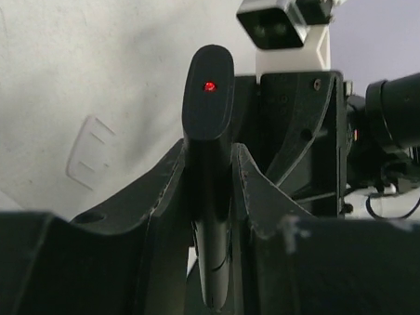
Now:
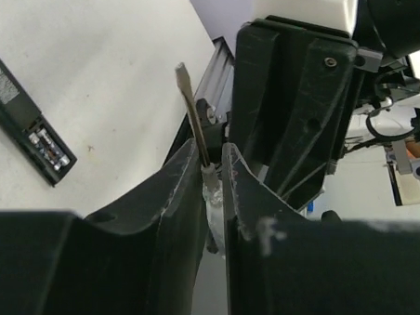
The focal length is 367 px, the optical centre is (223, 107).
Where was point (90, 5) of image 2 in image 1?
[207, 32]
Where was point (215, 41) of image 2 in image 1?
hidden
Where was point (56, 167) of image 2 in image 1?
hidden
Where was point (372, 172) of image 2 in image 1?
hidden
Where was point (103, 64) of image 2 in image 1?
hidden
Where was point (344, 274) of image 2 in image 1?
on the gripper
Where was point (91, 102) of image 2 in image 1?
hidden
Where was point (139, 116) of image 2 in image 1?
hidden
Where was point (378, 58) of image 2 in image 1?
moved
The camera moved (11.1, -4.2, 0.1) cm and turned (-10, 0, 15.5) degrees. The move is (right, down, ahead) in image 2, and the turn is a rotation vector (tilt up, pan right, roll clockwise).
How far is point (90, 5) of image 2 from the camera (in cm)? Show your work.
Match in image 1: (207, 32)
Lens distortion: small
With the camera's turn undone = (207, 32) rotated by (10, 0, -15.5) degrees = (177, -30)
Disparity in x = 177 − 90 = 87 px
Pixels from centre = 177 − 223 = -46 px
Depth = (focal length × move right − pixels from centre × move ahead) / disparity = (367 × 11.1 − (-46) × 0.1) / 87 = (4073.7 − (-4.6)) / 87 = 4078.3 / 87 = 46.9 cm
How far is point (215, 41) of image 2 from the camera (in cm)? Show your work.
Match in image 1: hidden, so can't triangulate
Depth ≈ 80.3 cm
